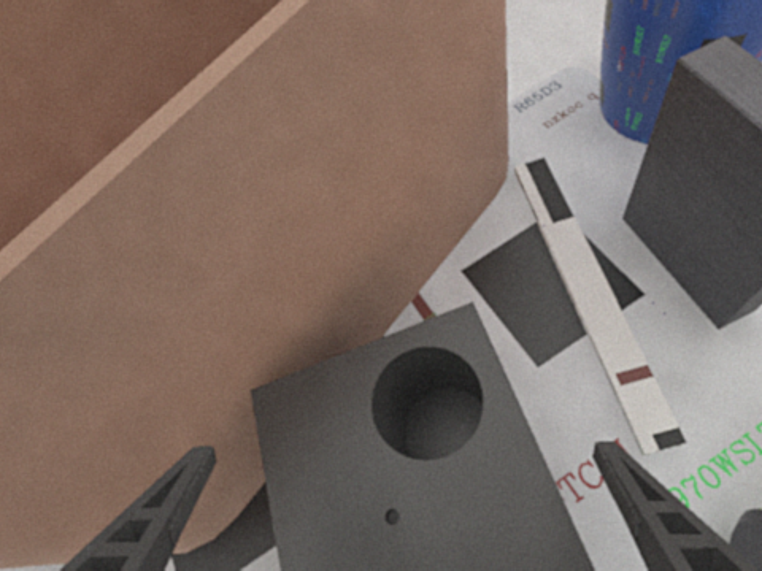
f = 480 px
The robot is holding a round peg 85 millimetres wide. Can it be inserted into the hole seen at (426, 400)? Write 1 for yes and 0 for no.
0
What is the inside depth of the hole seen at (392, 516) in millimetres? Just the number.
6
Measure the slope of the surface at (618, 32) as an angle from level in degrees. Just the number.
87
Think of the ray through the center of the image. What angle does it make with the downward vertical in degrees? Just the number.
30
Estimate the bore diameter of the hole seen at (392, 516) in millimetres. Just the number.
5
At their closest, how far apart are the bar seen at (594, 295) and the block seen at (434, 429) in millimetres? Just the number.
48
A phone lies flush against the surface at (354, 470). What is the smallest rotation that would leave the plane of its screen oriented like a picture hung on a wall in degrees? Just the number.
90
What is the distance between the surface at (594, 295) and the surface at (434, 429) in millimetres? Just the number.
109
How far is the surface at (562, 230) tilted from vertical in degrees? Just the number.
90
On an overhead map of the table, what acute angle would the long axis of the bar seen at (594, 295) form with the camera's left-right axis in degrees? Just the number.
78
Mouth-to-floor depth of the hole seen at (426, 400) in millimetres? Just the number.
65
